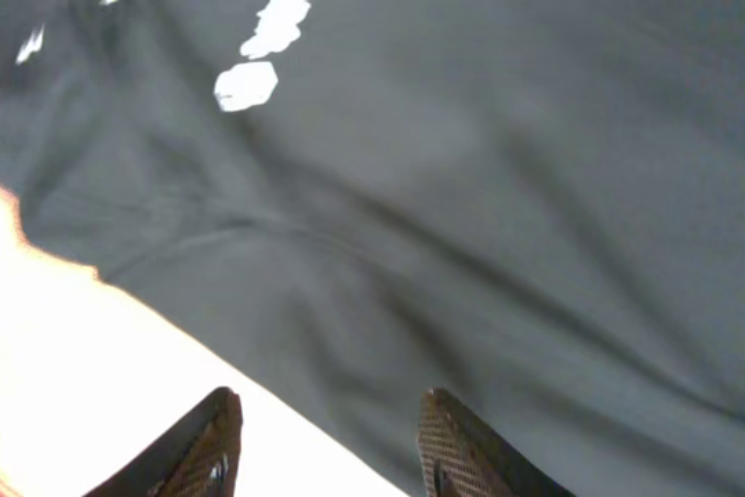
1. Because of the small white logo @ (x=31, y=47), which side of the frame is the risky lane, left or right?
left
2. Compared with the right side of the image, does the left side show more or less of the small white logo @ (x=31, y=47)?
more
